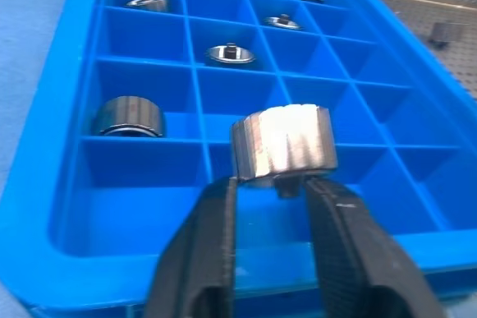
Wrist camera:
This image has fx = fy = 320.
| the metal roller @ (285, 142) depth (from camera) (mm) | 96 |
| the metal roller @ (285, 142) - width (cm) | 3.2 |
